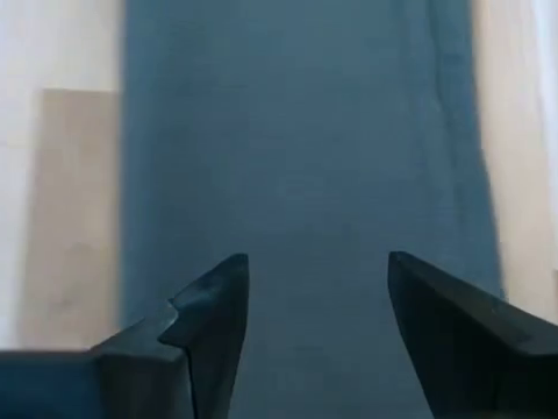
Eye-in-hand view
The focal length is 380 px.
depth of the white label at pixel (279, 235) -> I can't see the white label here.
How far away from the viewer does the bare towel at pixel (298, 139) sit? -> about 19 cm
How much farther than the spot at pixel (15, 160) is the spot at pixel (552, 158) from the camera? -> about 3 cm
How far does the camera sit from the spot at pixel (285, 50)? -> about 19 cm
